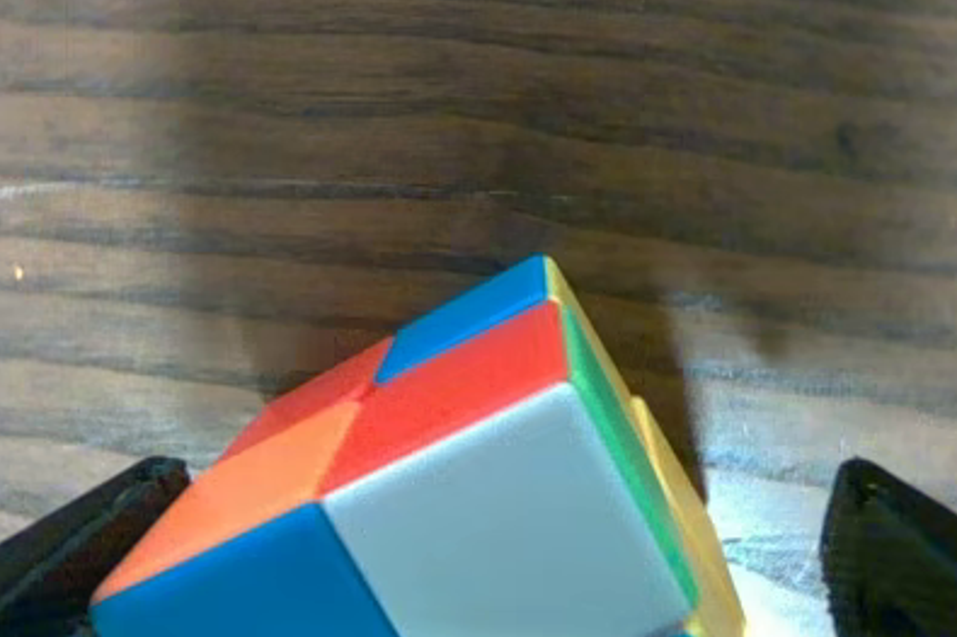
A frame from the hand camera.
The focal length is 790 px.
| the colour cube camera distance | 6.7 centimetres |
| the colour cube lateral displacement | left 0.3 centimetres |
